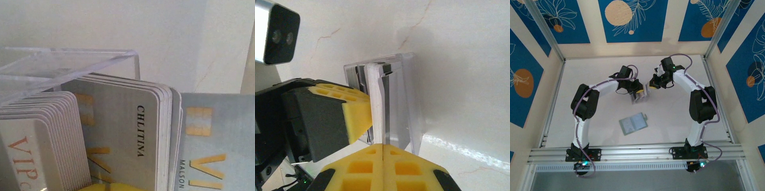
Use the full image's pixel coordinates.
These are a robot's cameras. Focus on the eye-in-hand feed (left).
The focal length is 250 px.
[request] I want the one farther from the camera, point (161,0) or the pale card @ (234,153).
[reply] Point (161,0) is the more distant one.
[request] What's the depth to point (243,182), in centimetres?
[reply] Roughly 9.7 centimetres.
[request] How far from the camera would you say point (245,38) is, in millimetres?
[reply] I'd estimate 465 millimetres.
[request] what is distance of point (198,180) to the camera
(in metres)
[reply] The camera is 0.099 metres from point (198,180).
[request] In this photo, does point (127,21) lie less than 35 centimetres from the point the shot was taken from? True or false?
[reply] True.
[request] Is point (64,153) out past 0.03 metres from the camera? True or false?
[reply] True.
